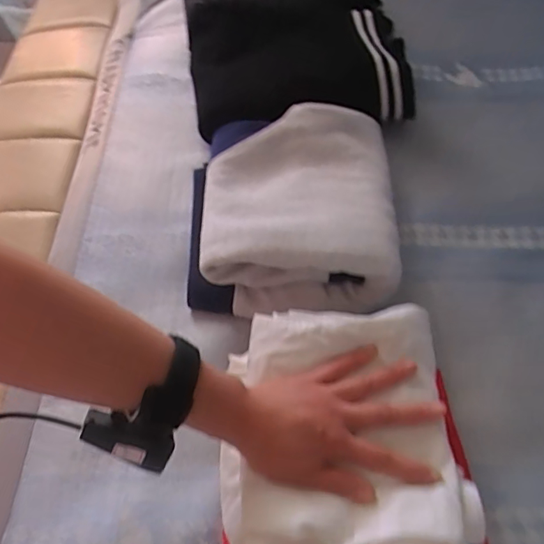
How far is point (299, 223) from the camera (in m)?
0.56
